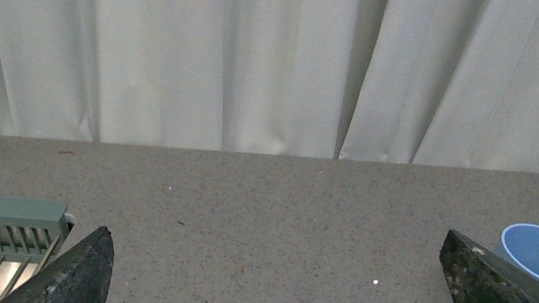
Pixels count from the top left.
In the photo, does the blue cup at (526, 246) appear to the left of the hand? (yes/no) No.
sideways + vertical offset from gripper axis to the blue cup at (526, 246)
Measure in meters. 0.282 m right, then 0.194 m down.
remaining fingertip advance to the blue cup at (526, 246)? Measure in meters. About 0.223 m.
